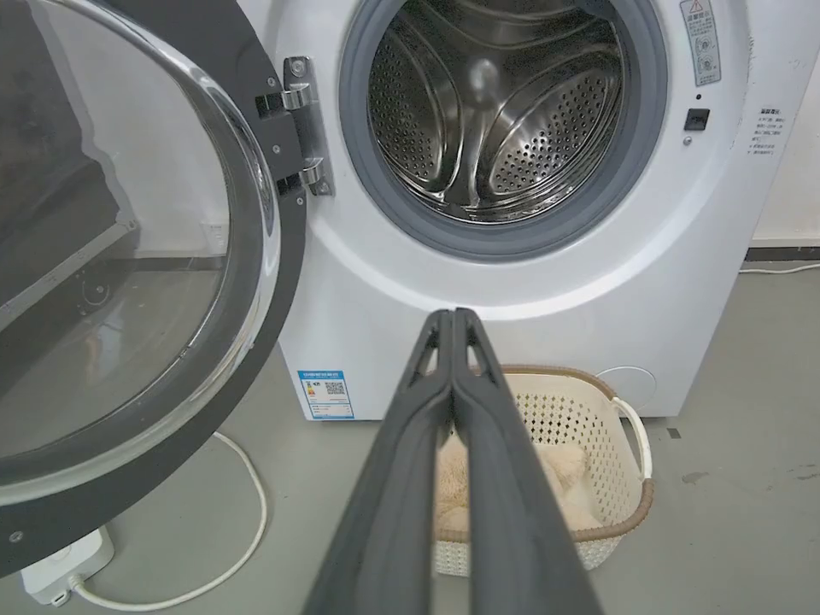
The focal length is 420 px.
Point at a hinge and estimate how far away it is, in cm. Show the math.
Location: (298, 95)
Edge pixels: (292, 57), (319, 195)
Span in pixels = √((319 − 292)² + (195 − 57)²) = 141 px
Physical span ≈ 14.1 cm
Depth = focal length × physical span / span in pixels = 420 × 14.1 / 141 = 42.0 cm
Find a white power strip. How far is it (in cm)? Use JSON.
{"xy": [85, 556], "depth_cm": 51.7}
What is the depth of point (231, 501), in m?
0.607
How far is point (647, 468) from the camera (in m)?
0.449
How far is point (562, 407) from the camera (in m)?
0.619
